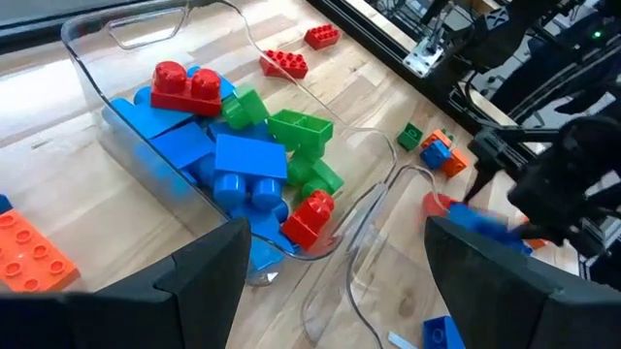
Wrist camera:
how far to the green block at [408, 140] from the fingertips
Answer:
~402mm.
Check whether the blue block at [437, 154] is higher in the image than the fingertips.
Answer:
Yes.
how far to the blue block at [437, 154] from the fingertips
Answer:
~411mm.
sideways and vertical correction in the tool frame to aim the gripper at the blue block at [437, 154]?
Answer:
177mm right and 74mm down.
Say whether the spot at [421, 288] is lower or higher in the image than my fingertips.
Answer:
Lower.
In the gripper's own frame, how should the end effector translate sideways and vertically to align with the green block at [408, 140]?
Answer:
136mm right and 55mm down.
